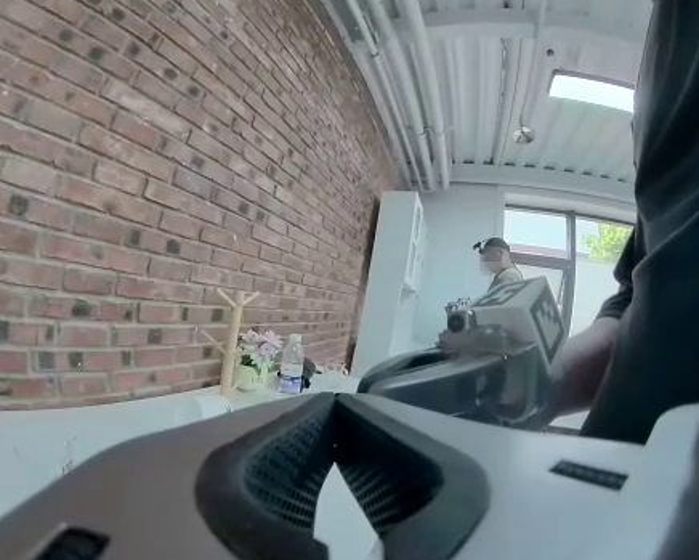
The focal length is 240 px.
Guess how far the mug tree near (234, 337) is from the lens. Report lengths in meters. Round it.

0.42 meters

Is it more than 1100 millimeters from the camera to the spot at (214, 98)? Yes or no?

no

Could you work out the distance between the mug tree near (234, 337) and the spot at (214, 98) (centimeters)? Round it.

67 centimeters

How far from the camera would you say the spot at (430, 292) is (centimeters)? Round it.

280 centimeters

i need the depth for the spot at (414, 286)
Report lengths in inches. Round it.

81 inches

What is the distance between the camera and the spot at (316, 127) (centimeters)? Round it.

103 centimeters

